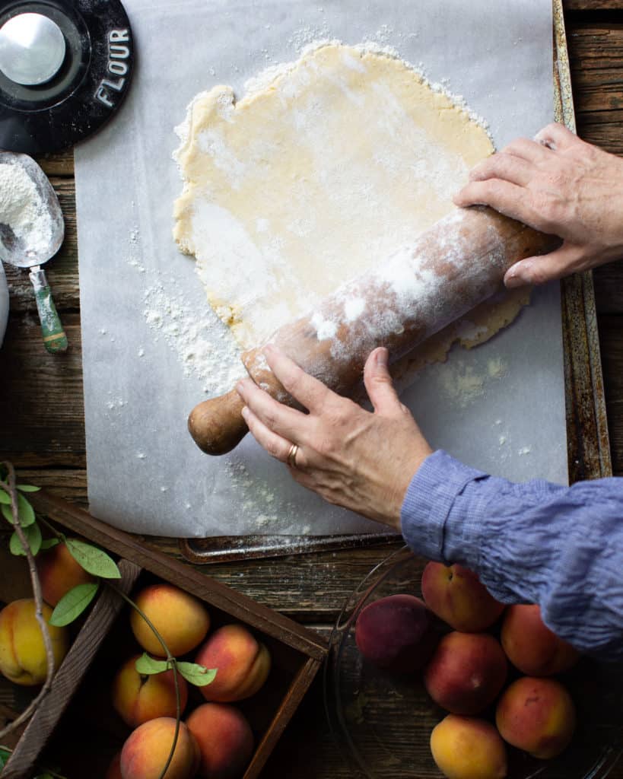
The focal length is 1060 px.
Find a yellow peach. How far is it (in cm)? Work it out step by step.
Location: (169, 619)
Endpoints: (132, 609), (205, 634)
Size in the image = √((205 - 132)² + (634 - 609)²) = 77 px
Real size ≈ 6.6 cm
Distance = focal length · real size / size in the image = 1060 · 6.6 / 77 = 90.9 cm
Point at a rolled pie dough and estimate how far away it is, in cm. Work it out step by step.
Location: (320, 186)
Endpoints: (173, 236), (485, 130)
Size in the image = √((485 - 173)² + (236 - 130)²) = 330 px
Real size ≈ 30.5 cm
Distance = focal length · real size / size in the image = 1060 · 30.5 / 330 = 98.0 cm
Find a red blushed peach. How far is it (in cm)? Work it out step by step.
Location: (459, 597)
Endpoints: (424, 571), (493, 622)
Size in the image = √((493 - 424)² + (622 - 571)²) = 86 px
Real size ≈ 7.0 cm
Distance = focal length · real size / size in the image = 1060 · 7.0 / 86 = 86.3 cm
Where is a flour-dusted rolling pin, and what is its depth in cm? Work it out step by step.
Location: (382, 313)
Endpoints: (192, 431), (525, 226)
Size in the image = √((525 - 192)² + (431 - 226)²) = 391 px
Real size ≈ 33.2 cm
Distance = focal length · real size / size in the image = 1060 · 33.2 / 391 = 90.0 cm
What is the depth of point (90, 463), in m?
0.987
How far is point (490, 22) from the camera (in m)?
0.984
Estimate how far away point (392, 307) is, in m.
0.892
